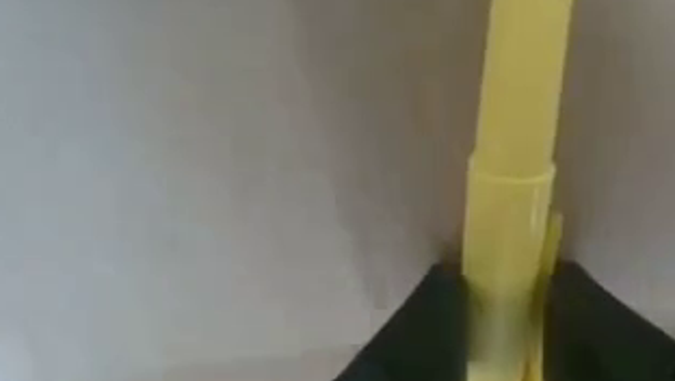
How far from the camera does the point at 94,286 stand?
0.123 metres

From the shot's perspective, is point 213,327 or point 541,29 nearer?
point 541,29

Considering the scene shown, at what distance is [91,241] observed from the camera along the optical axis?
0.119 m

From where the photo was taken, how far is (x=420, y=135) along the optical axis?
0.326 ft

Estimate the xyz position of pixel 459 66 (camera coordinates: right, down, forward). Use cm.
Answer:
(1.7, -1.7, 9.3)

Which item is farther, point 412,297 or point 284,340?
point 284,340

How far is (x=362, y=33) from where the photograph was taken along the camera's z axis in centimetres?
9.4

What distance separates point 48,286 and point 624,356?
95 millimetres

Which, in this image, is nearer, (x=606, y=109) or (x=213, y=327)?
(x=606, y=109)

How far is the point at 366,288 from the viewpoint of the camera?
0.372ft

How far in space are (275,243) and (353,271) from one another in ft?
0.043

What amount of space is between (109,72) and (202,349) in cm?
5.0

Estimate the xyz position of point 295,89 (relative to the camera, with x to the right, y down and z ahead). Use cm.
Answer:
(-0.6, -1.4, 10.0)

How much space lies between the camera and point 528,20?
0.280 feet

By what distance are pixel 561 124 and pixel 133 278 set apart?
0.073m

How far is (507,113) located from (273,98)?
0.109 ft

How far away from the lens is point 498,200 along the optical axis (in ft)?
0.318

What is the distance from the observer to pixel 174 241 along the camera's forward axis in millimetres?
116

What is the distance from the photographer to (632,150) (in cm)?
9.4

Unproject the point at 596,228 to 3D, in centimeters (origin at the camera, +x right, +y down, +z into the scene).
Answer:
(3.9, 0.6, 10.1)

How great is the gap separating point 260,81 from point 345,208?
23 millimetres
